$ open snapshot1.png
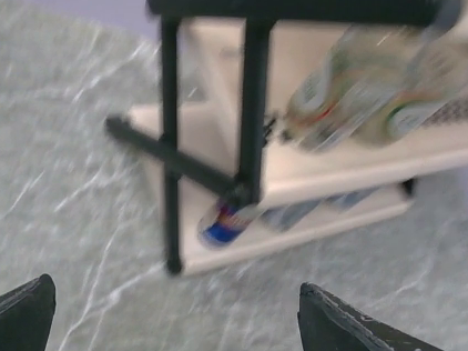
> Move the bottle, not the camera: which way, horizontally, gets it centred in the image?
left
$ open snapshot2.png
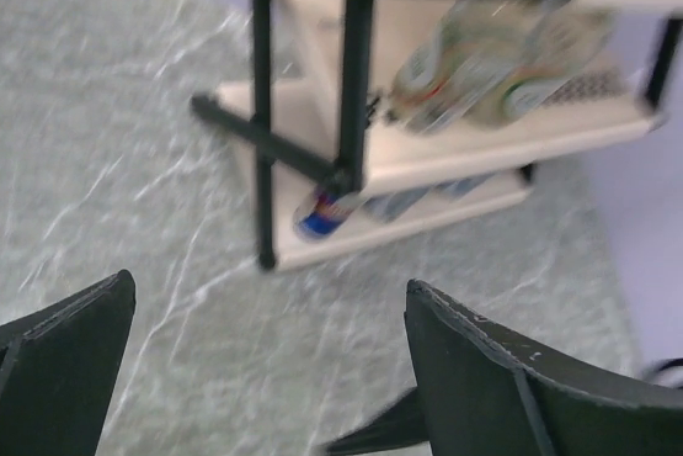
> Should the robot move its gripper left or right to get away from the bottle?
left
